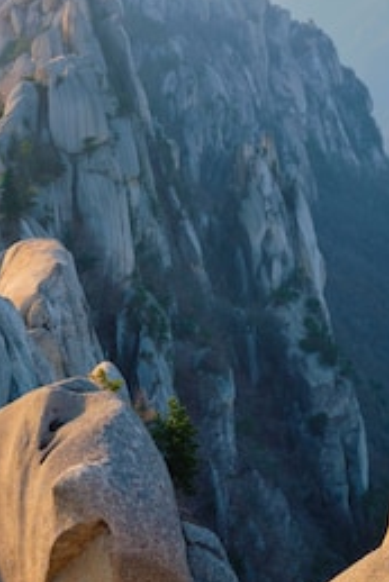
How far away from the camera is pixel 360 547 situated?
6613 cm

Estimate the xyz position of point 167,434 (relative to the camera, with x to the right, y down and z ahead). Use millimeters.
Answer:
(-927, 4802, 28181)

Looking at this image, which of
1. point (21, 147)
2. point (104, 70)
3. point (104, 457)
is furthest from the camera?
point (104, 70)

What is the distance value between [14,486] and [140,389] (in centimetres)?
4011

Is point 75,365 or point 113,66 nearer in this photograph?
point 75,365

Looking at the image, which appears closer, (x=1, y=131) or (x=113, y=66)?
(x=1, y=131)

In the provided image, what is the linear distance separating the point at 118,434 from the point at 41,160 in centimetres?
4872

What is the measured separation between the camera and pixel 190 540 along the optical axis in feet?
51.0

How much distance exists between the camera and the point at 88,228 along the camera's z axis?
59113 mm

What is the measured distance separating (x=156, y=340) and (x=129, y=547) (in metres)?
46.9

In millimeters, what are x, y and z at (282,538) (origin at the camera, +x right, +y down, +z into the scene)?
(6048, 17252, 59402)

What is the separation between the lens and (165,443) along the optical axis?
27.9 metres

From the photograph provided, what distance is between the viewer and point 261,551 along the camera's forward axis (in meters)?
57.4

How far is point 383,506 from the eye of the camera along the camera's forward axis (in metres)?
71.8

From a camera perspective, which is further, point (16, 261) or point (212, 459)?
point (212, 459)

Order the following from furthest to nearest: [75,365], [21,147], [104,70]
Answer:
[104,70]
[21,147]
[75,365]

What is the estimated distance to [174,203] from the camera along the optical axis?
76.9 m

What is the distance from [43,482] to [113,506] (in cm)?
155

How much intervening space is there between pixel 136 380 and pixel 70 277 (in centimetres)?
1820

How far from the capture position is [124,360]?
5606 cm

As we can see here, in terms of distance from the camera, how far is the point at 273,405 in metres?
75.9

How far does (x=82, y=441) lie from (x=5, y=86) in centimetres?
5830

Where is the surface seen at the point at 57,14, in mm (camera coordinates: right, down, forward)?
(-12378, -24865, 75262)
